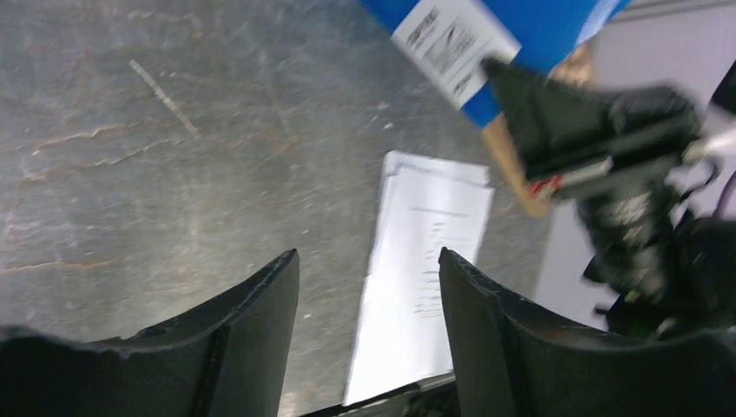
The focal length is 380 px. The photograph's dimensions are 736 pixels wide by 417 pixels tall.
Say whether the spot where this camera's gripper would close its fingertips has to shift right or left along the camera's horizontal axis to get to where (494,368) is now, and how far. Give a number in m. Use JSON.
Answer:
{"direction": "right", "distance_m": 0.028}

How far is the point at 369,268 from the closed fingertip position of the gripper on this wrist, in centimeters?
31.6

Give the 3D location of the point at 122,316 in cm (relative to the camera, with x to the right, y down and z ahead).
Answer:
(-20.1, 8.5, 29.7)

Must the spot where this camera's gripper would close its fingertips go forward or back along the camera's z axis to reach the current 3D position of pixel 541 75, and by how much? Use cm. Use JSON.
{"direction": "forward", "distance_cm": 9.1}

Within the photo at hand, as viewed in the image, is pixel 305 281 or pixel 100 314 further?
pixel 305 281

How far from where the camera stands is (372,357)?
0.493m

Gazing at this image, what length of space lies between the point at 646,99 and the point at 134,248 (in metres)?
0.372

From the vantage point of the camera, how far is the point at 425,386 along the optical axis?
58.6 centimetres

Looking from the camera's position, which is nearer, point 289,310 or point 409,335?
point 289,310

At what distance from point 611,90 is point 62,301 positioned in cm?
40.9

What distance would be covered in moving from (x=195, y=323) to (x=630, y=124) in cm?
25.9

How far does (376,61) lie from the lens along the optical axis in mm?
408

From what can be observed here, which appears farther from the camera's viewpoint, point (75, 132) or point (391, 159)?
point (391, 159)

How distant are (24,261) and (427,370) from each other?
50.5 centimetres

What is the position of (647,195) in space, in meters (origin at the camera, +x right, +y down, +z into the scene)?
(0.176, -0.010, 0.240)

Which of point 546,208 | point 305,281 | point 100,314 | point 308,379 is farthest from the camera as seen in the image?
point 546,208

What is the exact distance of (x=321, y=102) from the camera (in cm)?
37.5

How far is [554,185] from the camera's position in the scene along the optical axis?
9.63 inches

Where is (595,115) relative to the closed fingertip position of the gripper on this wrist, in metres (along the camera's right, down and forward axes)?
(0.143, -0.079, 0.088)

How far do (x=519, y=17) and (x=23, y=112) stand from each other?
0.321 meters

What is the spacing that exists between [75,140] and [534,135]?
31.4 centimetres

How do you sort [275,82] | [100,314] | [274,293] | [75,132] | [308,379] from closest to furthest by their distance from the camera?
[274,293], [75,132], [100,314], [275,82], [308,379]

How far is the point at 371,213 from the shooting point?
0.447 m

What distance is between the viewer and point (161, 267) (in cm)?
30.9

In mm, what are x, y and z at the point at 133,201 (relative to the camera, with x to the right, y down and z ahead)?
(-185, -6, 287)

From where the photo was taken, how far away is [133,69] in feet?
0.889

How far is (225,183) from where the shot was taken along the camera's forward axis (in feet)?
1.081
